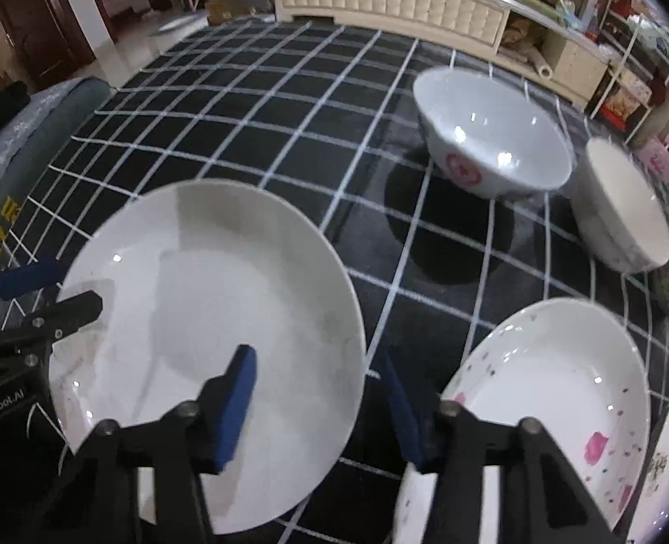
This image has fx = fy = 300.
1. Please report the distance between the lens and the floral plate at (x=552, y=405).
Somewhere near 12.3 cm.
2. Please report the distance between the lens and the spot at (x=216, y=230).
Somewhere near 15.4 cm.
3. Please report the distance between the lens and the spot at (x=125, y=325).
Somewhere near 13.6 cm.
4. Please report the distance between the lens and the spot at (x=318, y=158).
Somewhere near 19.3 cm.
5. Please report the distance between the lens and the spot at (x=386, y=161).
Somewhere near 19.3 cm.
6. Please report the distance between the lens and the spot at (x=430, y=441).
Somewhere near 6.8 cm.
